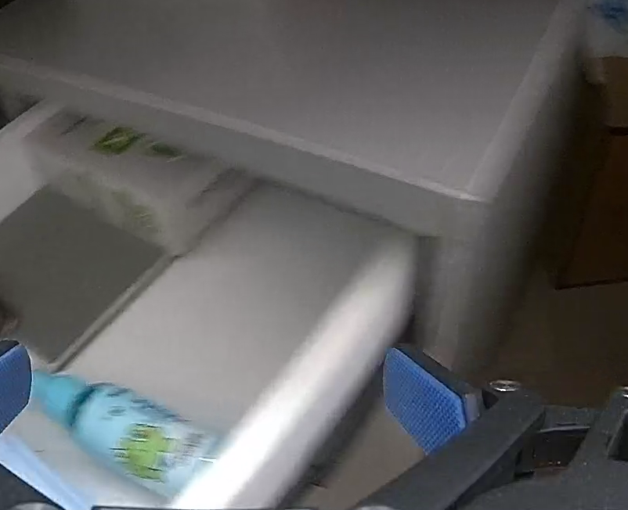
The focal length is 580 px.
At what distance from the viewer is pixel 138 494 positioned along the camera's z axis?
0.27 metres

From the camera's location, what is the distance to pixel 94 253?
0.39 m

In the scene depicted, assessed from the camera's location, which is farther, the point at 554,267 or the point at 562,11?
the point at 554,267

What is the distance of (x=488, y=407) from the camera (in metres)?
0.10

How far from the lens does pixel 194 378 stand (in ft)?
1.04

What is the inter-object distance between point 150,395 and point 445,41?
0.25 metres

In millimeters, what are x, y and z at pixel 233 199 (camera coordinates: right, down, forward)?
(-57, -39, 412)

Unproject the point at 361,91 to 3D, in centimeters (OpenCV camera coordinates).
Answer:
(2.2, -7.2, 25.2)

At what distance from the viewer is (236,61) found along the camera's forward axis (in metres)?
0.28

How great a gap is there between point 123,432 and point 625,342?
77.9cm

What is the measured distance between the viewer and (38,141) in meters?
0.41

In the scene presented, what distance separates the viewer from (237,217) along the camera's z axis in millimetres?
408

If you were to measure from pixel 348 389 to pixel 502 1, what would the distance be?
9.21 inches

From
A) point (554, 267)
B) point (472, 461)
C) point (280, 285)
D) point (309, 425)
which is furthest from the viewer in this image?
point (554, 267)

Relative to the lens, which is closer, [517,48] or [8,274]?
[517,48]

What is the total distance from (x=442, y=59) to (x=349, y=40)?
5.1 centimetres

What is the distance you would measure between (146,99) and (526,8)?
221mm

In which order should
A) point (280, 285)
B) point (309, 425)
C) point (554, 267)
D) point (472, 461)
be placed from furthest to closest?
point (554, 267) → point (280, 285) → point (309, 425) → point (472, 461)

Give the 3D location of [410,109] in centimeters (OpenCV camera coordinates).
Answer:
(4.2, -6.0, 23.9)

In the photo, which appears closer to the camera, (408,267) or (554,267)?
(408,267)

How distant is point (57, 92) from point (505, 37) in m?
0.25

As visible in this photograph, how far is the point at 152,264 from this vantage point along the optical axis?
0.38 m

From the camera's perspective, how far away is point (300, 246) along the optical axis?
385 mm
